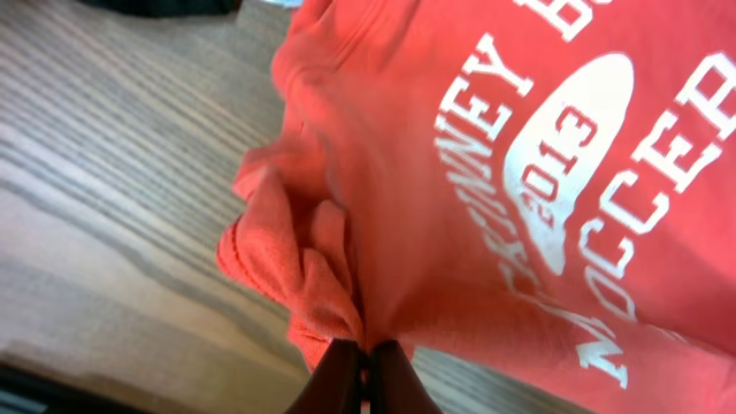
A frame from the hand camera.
<question>Depth estimate for pixel <92, 303>, please. Use metres.</question>
<answer>about 0.242 metres</answer>
<question>How much further away from here is pixel <416, 362> than pixel <77, 205>, in metres?</question>
<answer>about 0.061 metres</answer>
<question>Taking depth into account, what's the distance between pixel <92, 303> and pixel <183, 30>, in metres?</question>
<answer>about 0.183 metres</answer>
<question>What is the distance between the camera and pixel <155, 136>, in metres?</question>
<answer>about 0.209 metres</answer>
<question>Is pixel <53, 205> in excess of 0.35 metres from the lens? True or false?</question>
<answer>false</answer>
<question>Distance of pixel <155, 136> relative to pixel <193, 32>, in metres?</question>
<answer>about 0.061 metres</answer>
